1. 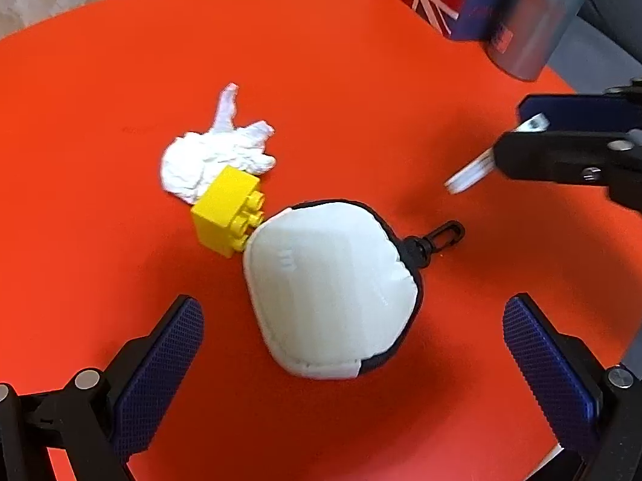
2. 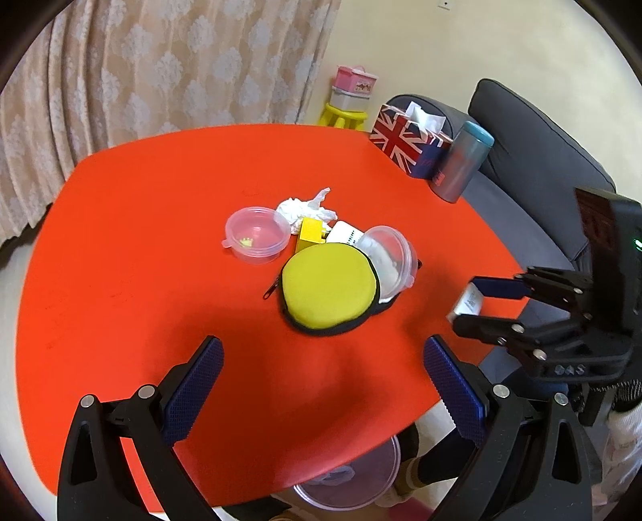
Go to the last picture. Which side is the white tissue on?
Right.
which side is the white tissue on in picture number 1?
Left.
